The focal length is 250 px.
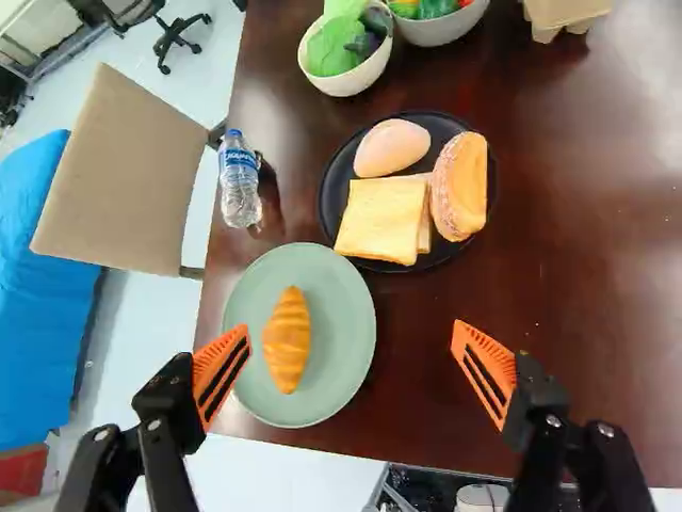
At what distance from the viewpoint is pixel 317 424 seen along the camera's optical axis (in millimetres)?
340

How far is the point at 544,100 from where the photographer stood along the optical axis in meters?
0.34

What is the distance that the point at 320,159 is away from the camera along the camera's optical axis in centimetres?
45.2

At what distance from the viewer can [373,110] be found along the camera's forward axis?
1.440 ft

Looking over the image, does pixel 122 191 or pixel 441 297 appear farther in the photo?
pixel 122 191

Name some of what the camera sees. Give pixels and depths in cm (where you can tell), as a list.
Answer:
- croissant [286,339]: 34.1 cm
- black plate [338,191]: 40.9 cm
- water bottle [240,185]
- filled roll [460,187]: 29.4 cm
- round bun [393,147]: 34.5 cm
- dark table [597,277]: 27.6 cm

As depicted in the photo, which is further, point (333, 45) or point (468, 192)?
point (333, 45)

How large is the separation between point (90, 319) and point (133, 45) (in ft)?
9.62

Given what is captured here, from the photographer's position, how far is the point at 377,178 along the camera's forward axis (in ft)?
1.21

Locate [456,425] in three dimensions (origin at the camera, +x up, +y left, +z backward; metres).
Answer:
(-0.180, -0.120, -0.287)

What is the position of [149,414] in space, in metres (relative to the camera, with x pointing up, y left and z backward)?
(-0.059, 0.080, -0.100)

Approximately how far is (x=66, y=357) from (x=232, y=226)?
6.189 ft

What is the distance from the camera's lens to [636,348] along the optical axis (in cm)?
25.0

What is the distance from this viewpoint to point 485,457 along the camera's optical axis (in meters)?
0.27

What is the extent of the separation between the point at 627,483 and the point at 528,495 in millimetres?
35

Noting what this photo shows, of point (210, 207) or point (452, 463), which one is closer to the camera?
point (452, 463)

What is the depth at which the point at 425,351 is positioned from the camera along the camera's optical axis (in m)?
0.32

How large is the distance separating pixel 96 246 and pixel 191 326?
36.51 inches
